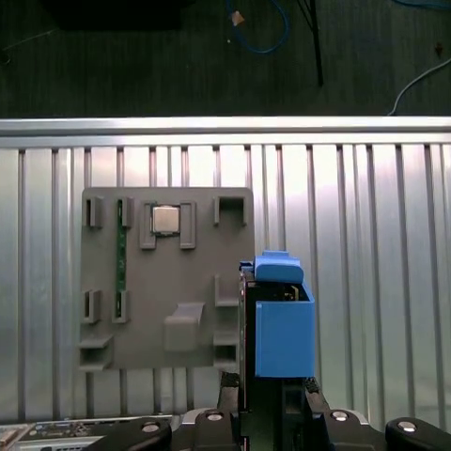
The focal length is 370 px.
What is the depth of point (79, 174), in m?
0.452
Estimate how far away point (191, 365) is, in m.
0.443
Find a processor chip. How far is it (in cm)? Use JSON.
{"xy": [167, 221], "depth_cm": 44.0}
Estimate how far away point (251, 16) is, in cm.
133.9
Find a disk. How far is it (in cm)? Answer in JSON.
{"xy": [284, 324], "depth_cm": 11.5}
